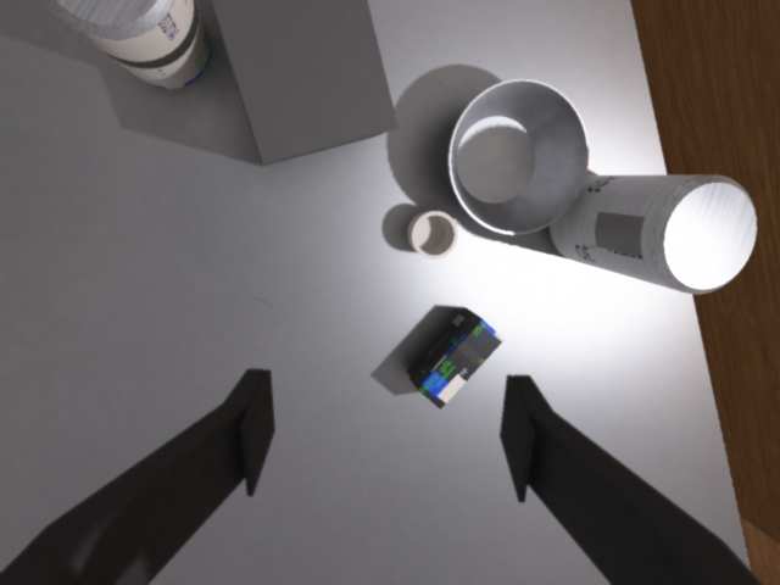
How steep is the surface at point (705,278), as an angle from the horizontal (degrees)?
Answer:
0
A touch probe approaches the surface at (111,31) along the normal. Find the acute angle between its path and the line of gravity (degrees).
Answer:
44
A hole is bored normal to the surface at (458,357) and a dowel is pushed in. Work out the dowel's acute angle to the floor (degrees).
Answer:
89
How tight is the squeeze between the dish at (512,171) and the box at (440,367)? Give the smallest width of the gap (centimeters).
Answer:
6.0
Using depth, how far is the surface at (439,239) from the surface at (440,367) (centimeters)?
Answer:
9.0
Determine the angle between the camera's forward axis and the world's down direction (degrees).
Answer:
17
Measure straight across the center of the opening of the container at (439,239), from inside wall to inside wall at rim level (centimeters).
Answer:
2.7
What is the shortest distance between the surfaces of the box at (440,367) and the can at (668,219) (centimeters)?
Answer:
7.8
